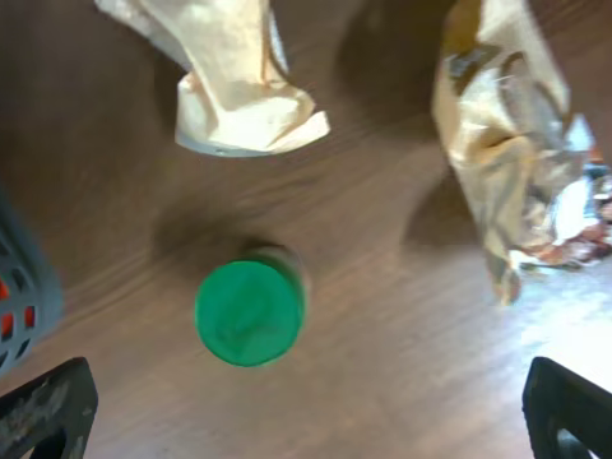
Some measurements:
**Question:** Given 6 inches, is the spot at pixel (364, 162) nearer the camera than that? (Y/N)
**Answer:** N.

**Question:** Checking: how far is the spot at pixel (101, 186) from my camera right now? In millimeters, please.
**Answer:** 337 millimeters.

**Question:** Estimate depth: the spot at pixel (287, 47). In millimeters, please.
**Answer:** 319 millimeters.

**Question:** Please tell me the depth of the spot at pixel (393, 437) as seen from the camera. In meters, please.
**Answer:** 0.330 meters.

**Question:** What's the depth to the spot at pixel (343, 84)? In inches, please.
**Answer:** 12.5 inches.

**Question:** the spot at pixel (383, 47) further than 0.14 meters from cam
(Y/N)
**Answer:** Y.

